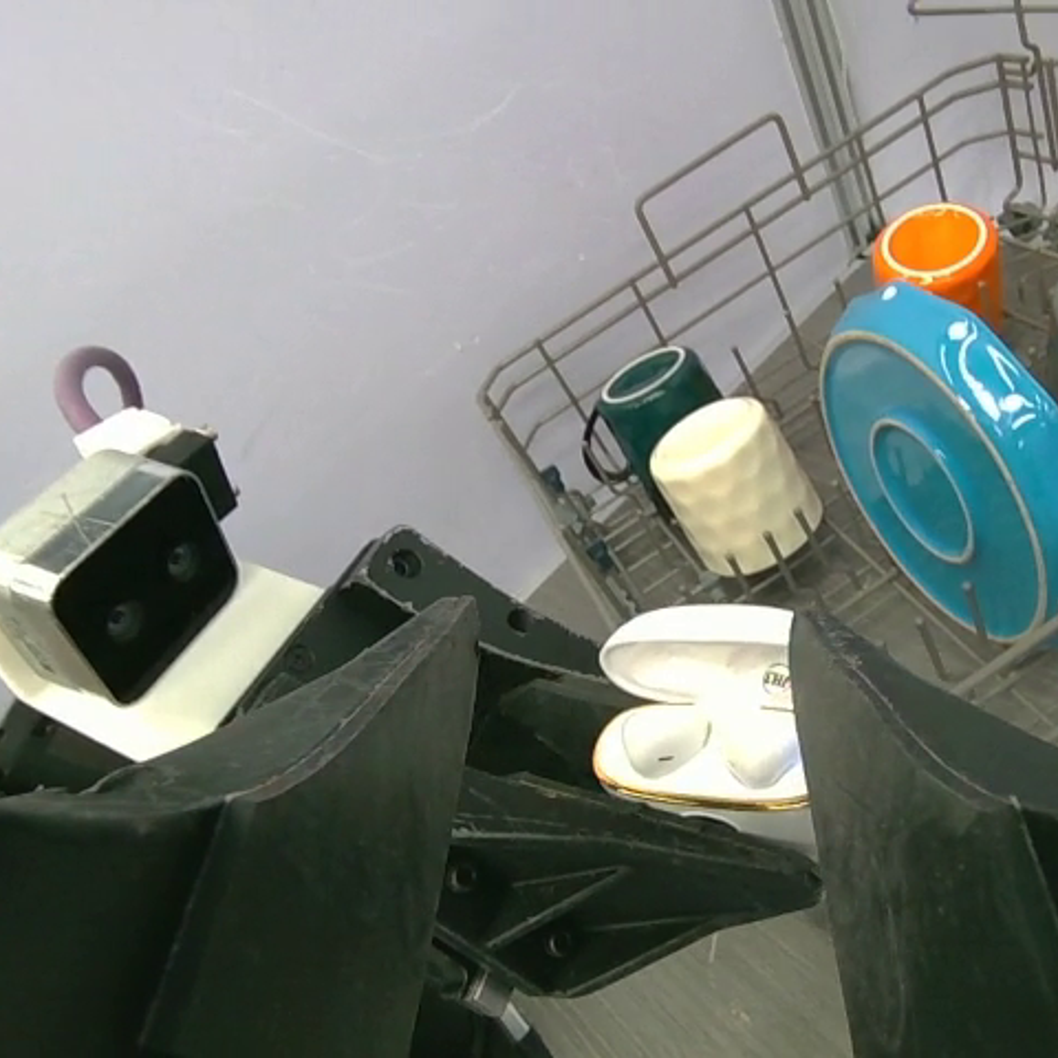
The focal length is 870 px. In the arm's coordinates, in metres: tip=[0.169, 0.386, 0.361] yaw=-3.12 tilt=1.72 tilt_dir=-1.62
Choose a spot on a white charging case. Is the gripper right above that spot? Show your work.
White charging case: pixel (713, 754)
Going straight down, the gripper lands at: (706, 742)
Gap right in the image ≈ 0.001 m
Gap up in the image ≈ -0.002 m
Image right, in the arm's axes = (cos(yaw), sin(yaw)) = (cos(-3.12), sin(-3.12)) = (-1.000, -0.022)
Image up, in the arm's axes = (-sin(yaw), cos(yaw)) = (0.022, -1.000)
Move = gap right × image right + gap up × image up = 0.001 × (-1.000, -0.022) + (-0.002) × (0.022, -1.000) = (-0.001, 0.002) m
Goal = tip + move = (0.169, 0.386) + (-0.001, 0.002) = (0.168, 0.388) m
Length of the move = √((-0.001)² + 0.002²) = 0.002 m
Lined up (within 0.02 m)? 0.002 < 0.02, so yes
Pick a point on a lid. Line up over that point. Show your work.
Lid: pixel (677, 651)
Going straight down, the gripper lands at: (706, 742)
Gap right in the image ≈ -0.003 m
Gap up in the image ≈ 0.018 m
Image right, in the arm's axes = (cos(yaw), sin(yaw)) = (cos(-3.12), sin(-3.12)) = (-1.000, -0.022)
Image up, in the arm's axes = (-sin(yaw), cos(yaw)) = (0.022, -1.000)
Move = gap right × image right + gap up × image up = -0.003 × (-1.000, -0.022) + 0.018 × (0.022, -1.000) = (0.003, -0.018) m
Goal = tip + move = (0.169, 0.386) + (0.003, -0.018) = (0.172, 0.368) m
Length of the move = √(0.003² + (-0.018)²) = 0.018 m
Lined up before moving (within 0.02 m)? 0.018 < 0.02, so yes
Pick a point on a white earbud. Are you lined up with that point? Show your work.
White earbud: pixel (664, 739)
Going straight down, the gripper lands at: (706, 742)
Gap right in the image ≈ -0.009 m
Gap up in the image ≈ 0.003 m
Image right, in the arm's axes = (cos(yaw), sin(yaw)) = (cos(-3.12), sin(-3.12)) = (-1.000, -0.022)
Image up, in the arm's axes = (-sin(yaw), cos(yaw)) = (0.022, -1.000)
Move = gap right × image right + gap up × image up = -0.009 × (-1.000, -0.022) + 0.003 × (0.022, -1.000) = (0.009, -0.003) m
Goal = tip + move = (0.169, 0.386) + (0.009, -0.003) = (0.178, 0.383) m
Length of the move = √(0.009² + (-0.003)²) = 0.009 m
Lined up (within 0.02 m)? 0.009 < 0.02, so yes
